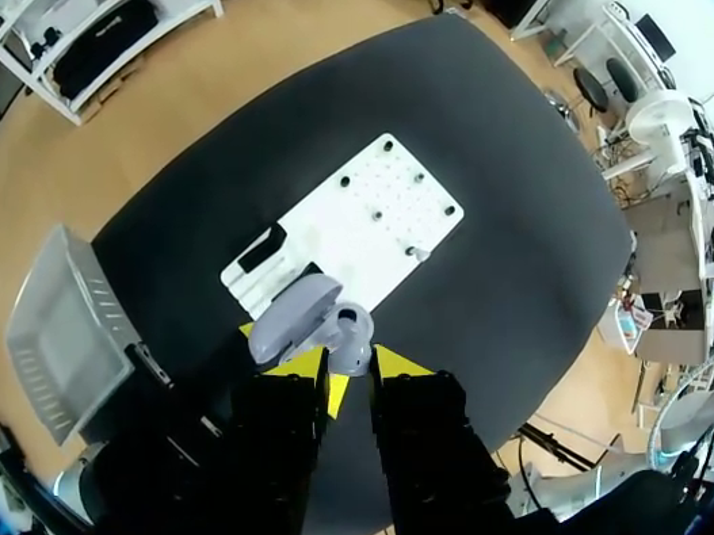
Point 413,146 or point 199,80: which one is farther away from the camera? Answer in a sentence.
Point 199,80 is farther.
50 cm — is point 183,67 closer than that to the camera? Return a boolean.
false
Please verify whether the lens is less than 60 cm from point 365,129. Return a boolean.
true
How far into the scene is point 374,263, counting from the camera? I need it in centimetres. Tell me briefly.
Roughly 35.4 cm.
